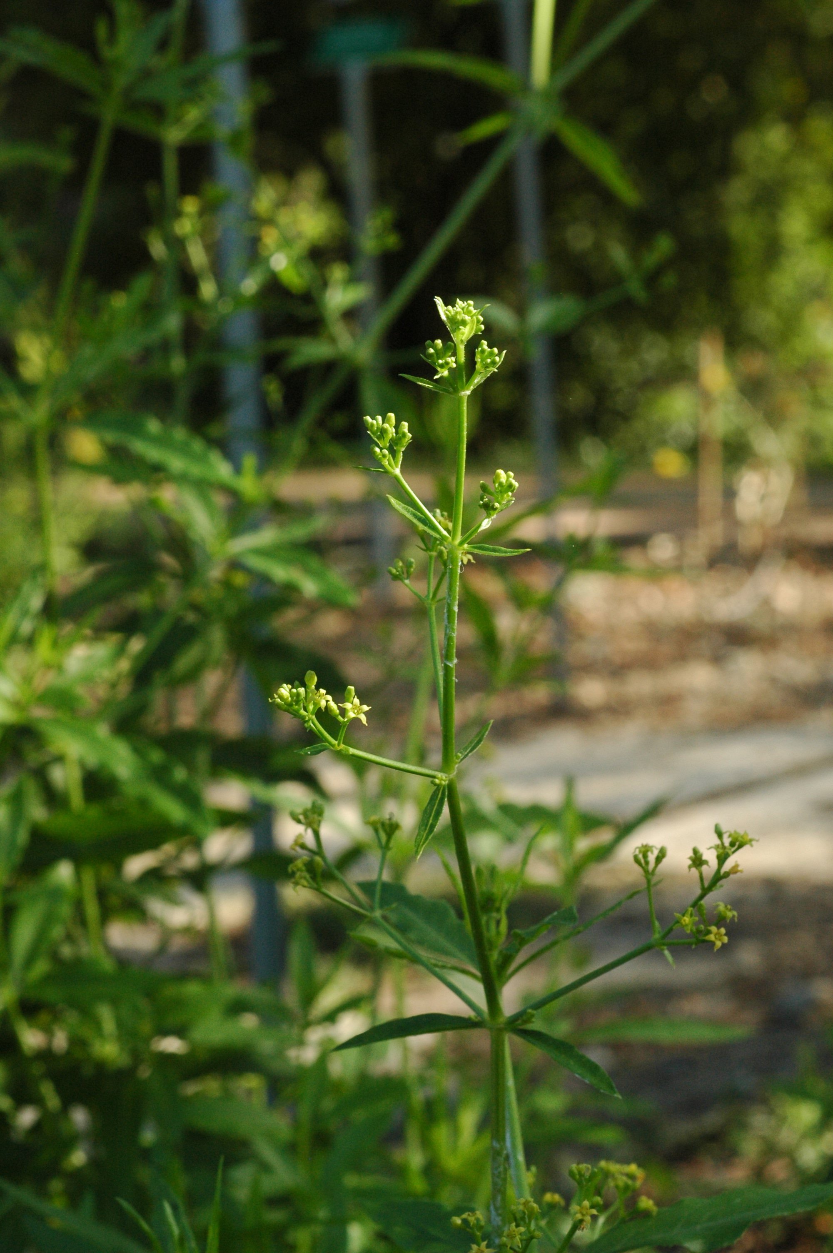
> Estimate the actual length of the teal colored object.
97mm.
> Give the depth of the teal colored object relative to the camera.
2091mm.
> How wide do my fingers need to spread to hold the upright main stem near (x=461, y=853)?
4mm.
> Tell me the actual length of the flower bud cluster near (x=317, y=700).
25mm.
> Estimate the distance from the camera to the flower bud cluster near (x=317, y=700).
541mm.
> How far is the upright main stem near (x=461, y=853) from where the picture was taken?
572mm.
